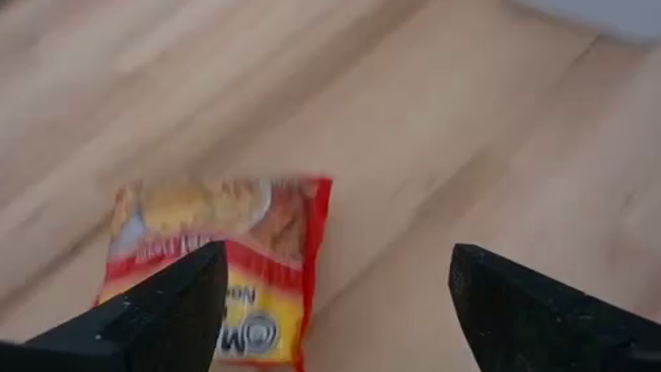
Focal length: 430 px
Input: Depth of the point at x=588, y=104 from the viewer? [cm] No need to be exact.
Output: 32 cm
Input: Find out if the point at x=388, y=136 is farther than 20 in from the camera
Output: no
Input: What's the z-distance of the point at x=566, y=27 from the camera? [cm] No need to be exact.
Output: 34 cm
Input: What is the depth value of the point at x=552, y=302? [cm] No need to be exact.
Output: 7 cm
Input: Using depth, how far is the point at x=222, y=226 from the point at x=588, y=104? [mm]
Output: 268 mm
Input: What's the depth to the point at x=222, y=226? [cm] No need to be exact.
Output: 25 cm
